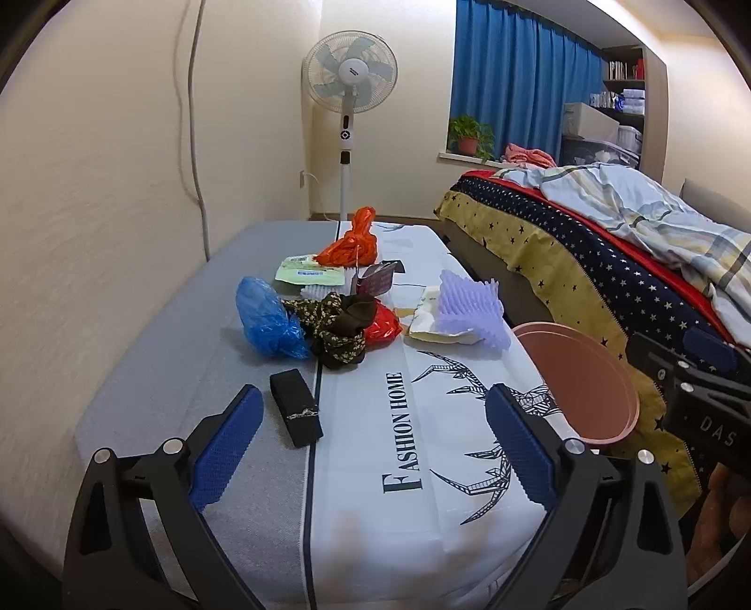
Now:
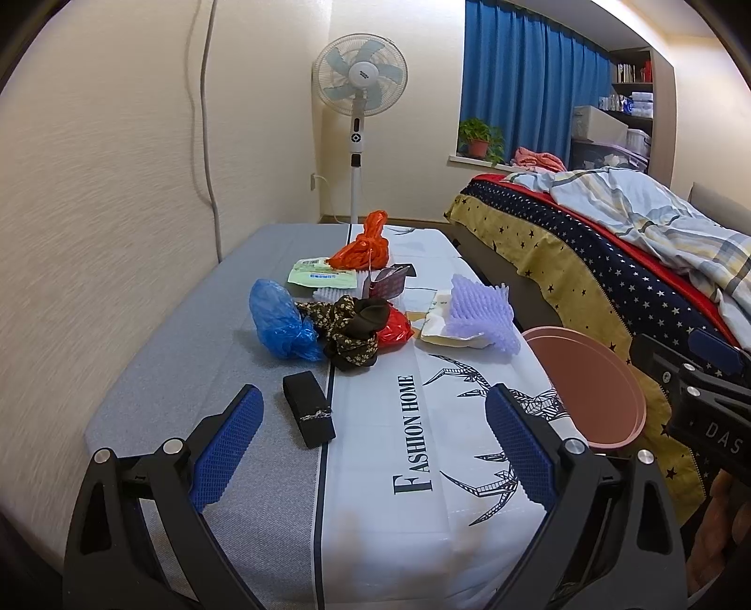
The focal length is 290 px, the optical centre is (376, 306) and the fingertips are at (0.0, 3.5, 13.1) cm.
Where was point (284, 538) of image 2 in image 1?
[272, 539]
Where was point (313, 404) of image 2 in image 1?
[300, 402]
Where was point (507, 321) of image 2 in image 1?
[497, 317]
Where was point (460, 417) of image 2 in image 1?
[450, 414]
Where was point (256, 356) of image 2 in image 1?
[242, 354]
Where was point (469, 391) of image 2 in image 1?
[458, 388]
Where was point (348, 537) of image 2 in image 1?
[339, 537]
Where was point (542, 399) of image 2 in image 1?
[533, 395]
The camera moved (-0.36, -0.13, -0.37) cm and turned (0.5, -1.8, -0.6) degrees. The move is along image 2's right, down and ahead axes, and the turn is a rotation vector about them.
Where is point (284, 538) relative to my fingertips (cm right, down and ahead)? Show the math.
Match in image 1: (272, 539)
Lens distortion: too large to triangulate
Estimated depth ≈ 13.9 cm
Right of the camera ≈ -6.1 cm
Down from the camera ≈ 15.5 cm
From the fingertips = (right, down, depth) − fingertips = (-6.1, 15.5, 13.9) − (0.0, 3.5, 13.1) = (-6.1, 12.0, 0.8) cm
If I closed now, would that point be between the fingertips? no
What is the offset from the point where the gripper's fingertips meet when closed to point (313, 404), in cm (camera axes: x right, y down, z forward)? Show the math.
Match in image 1: (300, 402)
Lens distortion: small
With the camera's turn undone = (300, 402) rotated by (-0.5, 1.8, 0.6) degrees = (308, 403)
Shift in x = 308 − 313 = -5 px, too small to triangulate
Estimated depth ≈ 22.0 cm
Right of the camera ≈ -5.1 cm
Down from the camera ≈ 7.8 cm
From the fingertips = (right, down, depth) − fingertips = (-5.1, 7.8, 22.0) − (0.0, 3.5, 13.1) = (-5.1, 4.3, 8.9) cm
If I closed now, would that point be between the fingertips? no
